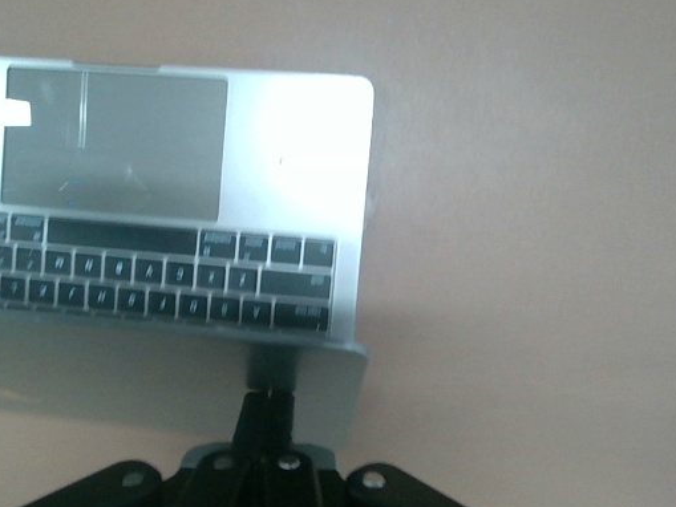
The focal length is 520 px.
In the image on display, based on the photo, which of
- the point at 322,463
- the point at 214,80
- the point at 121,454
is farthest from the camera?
the point at 121,454

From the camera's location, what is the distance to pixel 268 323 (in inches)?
11.69

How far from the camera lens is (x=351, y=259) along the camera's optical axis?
295mm

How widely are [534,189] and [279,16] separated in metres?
0.18

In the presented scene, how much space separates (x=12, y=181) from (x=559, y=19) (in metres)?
0.33

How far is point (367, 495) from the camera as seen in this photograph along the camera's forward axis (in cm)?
10.6

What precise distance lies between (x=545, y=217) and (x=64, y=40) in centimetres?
30.4

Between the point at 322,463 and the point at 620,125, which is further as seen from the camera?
the point at 620,125

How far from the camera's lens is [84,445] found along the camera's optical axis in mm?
310

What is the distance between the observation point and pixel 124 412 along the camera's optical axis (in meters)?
0.25

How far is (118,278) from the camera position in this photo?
297 mm

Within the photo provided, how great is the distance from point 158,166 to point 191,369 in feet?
0.47

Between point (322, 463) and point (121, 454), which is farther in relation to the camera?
point (121, 454)

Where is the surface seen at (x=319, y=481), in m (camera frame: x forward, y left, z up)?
(0.115, 0.004, -0.050)

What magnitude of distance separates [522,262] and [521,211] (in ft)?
0.10

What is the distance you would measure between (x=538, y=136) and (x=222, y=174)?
0.18m

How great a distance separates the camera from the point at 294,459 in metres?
0.12

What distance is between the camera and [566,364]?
30.5cm

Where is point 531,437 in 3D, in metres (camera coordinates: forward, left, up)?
(0.307, -0.112, -0.107)

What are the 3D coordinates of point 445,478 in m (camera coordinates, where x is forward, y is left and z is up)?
(0.309, -0.063, -0.132)

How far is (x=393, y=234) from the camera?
0.988 feet

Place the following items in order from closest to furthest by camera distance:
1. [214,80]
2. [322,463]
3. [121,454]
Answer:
[322,463] → [214,80] → [121,454]

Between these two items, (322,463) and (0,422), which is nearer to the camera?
(322,463)
